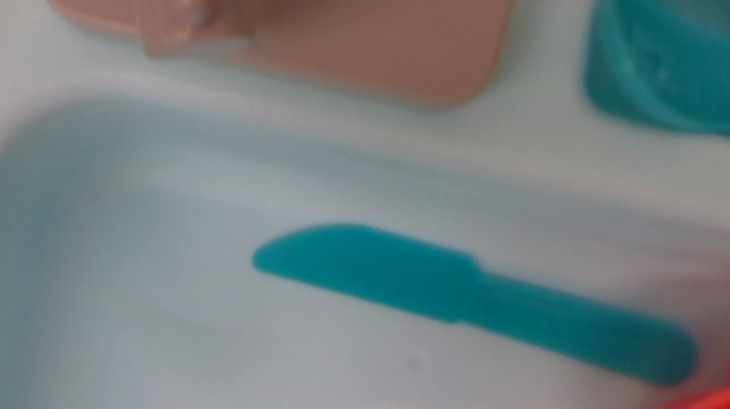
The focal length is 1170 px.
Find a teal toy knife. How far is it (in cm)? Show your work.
Position in the image: (360, 262)
Edge pixels: (279, 238), (695, 357)
Span in pixels = sqrt((695 - 279)**2 + (357 - 238)**2) = 433 px
Physical span ~ 10.2 cm
Depth = focal length * physical span / span in pixels = 1170 * 10.2 / 433 = 27.6 cm
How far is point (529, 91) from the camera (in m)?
0.22
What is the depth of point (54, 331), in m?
0.28
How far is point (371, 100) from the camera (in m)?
0.22
